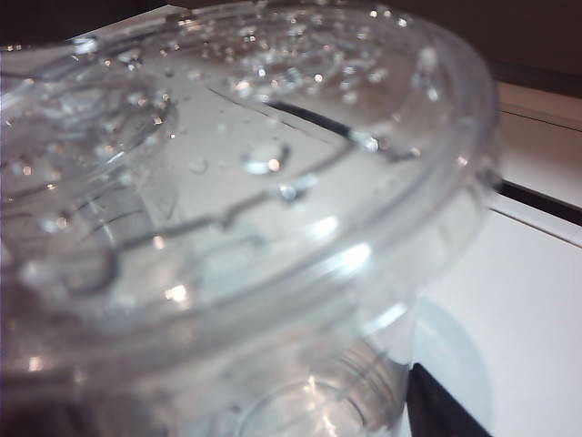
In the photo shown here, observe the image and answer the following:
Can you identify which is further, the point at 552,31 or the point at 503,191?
the point at 552,31

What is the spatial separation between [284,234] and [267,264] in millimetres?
38

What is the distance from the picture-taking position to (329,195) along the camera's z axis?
39.2 centimetres

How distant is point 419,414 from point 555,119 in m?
0.292

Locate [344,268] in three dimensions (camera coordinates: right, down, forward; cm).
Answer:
(3.7, 3.9, 31.8)

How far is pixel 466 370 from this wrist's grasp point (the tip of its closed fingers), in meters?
0.111

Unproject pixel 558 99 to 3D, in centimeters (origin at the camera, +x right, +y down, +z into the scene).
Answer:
(20.5, -9.2, 32.4)

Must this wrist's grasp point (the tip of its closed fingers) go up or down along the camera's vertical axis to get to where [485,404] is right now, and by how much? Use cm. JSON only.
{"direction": "down", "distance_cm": 3.5}

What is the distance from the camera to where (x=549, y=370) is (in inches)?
6.51

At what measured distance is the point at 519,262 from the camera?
0.685ft

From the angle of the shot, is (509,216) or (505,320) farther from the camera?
(509,216)

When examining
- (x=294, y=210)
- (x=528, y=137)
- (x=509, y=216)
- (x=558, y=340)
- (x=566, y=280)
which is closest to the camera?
(x=558, y=340)

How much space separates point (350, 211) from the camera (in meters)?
0.370

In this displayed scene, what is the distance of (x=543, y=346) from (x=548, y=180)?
0.121 m

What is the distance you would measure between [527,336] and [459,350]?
0.030 meters

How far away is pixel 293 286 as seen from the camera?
310mm

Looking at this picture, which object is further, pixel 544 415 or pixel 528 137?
pixel 528 137

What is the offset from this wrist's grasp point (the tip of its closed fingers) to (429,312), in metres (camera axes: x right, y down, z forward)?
(0.071, 0.007, 0.098)

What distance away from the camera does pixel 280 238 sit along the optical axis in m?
0.357

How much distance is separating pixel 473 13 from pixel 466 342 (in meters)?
0.283

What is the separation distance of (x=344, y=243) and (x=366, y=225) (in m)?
0.028

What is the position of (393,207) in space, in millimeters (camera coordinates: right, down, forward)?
(85, -9, 361)

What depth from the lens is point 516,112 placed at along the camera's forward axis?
320 mm

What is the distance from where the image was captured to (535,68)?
327 mm

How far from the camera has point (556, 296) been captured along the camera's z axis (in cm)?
19.1

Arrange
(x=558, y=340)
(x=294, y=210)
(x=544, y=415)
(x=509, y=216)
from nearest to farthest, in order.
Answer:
(x=544, y=415) → (x=558, y=340) → (x=509, y=216) → (x=294, y=210)
